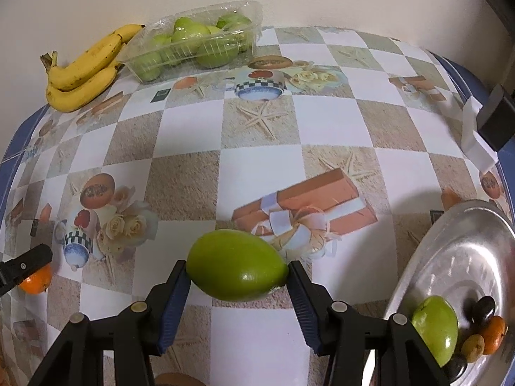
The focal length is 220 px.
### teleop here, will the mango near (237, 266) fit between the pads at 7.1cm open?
yes

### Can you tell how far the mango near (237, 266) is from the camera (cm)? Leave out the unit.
9.6

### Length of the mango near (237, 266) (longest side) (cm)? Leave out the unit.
5.1

